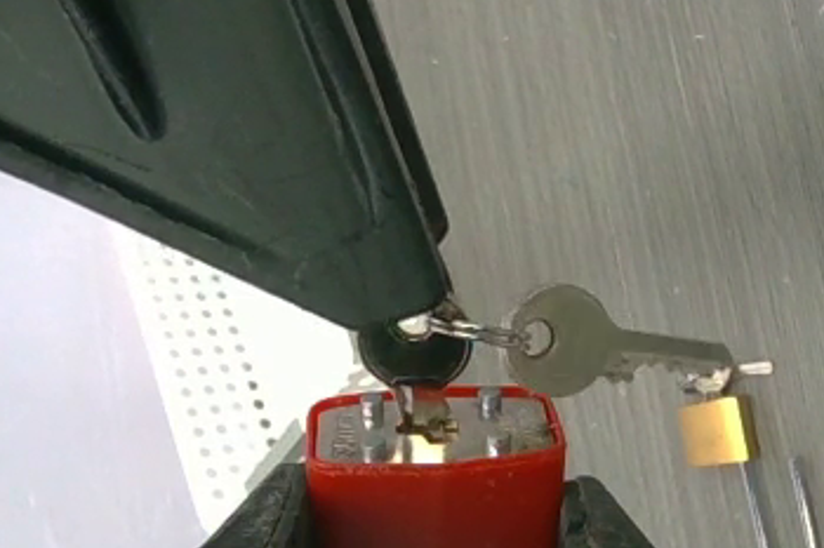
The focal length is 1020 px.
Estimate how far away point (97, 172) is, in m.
0.11
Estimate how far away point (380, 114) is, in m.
0.10
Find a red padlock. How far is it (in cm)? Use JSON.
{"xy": [432, 462], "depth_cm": 12.8}
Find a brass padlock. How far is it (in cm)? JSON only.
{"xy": [716, 422], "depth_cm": 40.1}
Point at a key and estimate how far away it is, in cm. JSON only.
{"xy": [570, 351], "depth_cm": 13.4}
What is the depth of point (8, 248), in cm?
69.0
